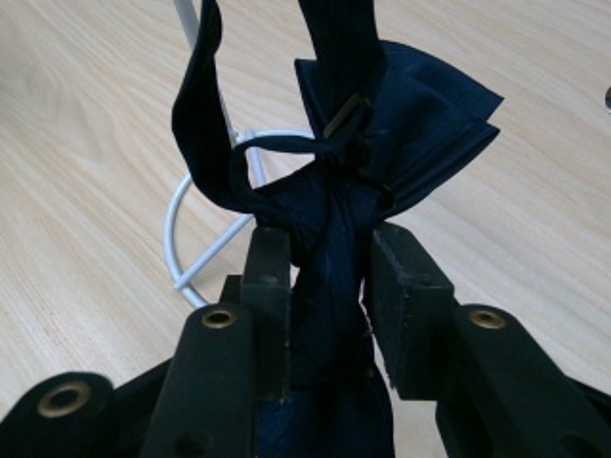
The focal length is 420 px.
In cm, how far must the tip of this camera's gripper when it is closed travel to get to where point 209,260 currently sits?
15.1

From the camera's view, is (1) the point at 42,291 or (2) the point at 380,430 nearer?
(2) the point at 380,430

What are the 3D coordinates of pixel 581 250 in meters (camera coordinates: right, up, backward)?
(0.157, -0.013, -0.241)

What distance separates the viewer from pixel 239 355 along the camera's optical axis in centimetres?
6.1

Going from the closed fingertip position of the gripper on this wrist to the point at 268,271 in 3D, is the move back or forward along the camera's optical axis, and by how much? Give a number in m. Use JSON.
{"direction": "back", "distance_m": 0.031}

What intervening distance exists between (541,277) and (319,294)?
0.616 ft

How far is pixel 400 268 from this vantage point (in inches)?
3.20

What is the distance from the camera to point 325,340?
0.096 meters

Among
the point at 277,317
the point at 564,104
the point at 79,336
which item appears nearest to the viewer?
the point at 277,317

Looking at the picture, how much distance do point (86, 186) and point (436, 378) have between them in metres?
0.273

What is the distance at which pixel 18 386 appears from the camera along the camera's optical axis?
227 millimetres

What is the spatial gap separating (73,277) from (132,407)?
0.223 meters

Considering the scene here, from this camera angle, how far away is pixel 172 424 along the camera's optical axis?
0.159ft

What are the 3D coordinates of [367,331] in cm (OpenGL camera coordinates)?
(1.4, -2.4, -9.7)

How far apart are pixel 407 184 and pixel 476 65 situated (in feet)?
0.765

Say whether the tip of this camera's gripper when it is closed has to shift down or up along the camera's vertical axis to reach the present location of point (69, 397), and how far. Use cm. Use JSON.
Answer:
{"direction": "down", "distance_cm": 1.8}

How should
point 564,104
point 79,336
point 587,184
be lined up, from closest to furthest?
point 79,336 < point 587,184 < point 564,104

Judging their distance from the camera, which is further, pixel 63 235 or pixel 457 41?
pixel 457 41

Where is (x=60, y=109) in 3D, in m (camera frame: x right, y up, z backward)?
(-0.189, 0.092, -0.311)

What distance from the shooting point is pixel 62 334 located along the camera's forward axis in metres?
0.237

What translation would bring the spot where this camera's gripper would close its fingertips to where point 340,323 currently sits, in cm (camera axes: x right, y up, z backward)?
(0.3, -1.6, 1.6)

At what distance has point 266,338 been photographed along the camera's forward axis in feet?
0.246

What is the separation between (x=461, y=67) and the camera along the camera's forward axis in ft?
0.988

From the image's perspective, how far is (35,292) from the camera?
249 millimetres

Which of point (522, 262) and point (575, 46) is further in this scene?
point (575, 46)

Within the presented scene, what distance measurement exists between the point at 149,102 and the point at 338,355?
27.5 centimetres

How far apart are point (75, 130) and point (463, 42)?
0.295 m
